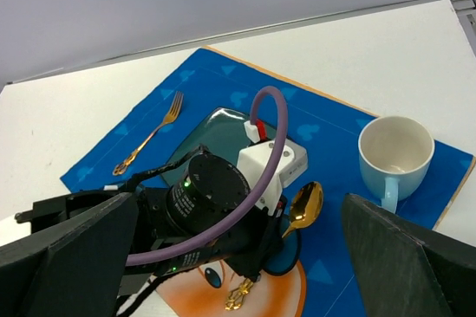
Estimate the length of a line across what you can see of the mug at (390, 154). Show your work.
Actual size ≈ 9.1 cm
Edge pixels: (363, 128), (420, 183)
Apparent size = √((420 - 363)² + (183 - 128)²) = 79 px
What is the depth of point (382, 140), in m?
0.437
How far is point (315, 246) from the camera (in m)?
0.453
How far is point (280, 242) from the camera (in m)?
0.427
